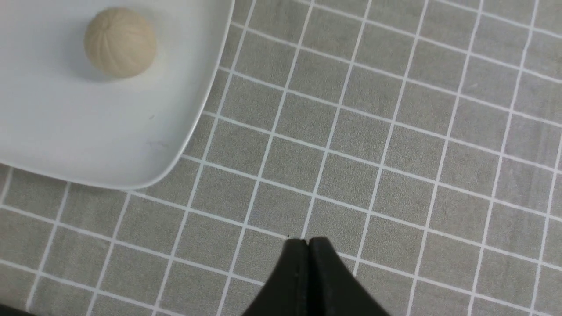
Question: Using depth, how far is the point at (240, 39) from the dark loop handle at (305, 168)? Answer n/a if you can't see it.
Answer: n/a

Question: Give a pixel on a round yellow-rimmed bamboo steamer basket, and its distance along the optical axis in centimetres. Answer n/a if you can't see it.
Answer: n/a

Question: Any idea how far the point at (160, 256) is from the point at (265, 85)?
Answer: Approximately 16.4 centimeters

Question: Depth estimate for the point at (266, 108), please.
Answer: Approximately 33.6 centimeters

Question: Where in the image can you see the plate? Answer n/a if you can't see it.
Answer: (131, 144)

